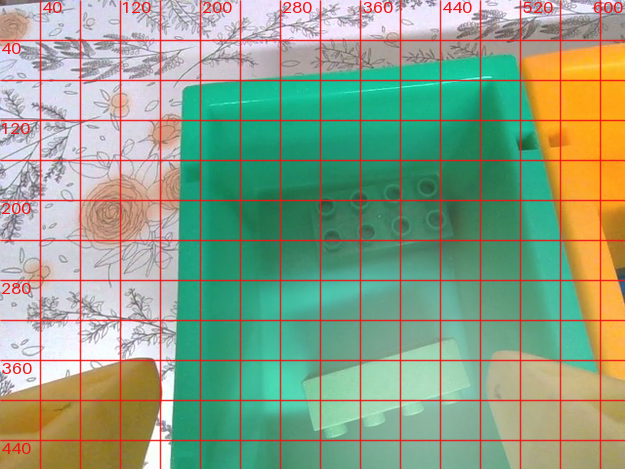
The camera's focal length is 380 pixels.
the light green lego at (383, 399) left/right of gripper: Right
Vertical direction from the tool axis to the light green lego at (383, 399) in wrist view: Down
